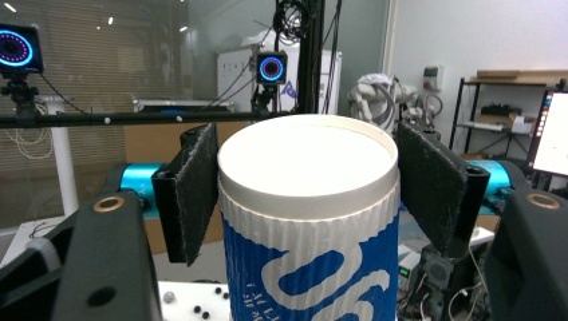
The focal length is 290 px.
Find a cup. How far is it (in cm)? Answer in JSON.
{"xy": [308, 214], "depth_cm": 7.7}
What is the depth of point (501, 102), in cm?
276.6
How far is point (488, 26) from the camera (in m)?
2.824
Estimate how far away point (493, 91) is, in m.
2.819
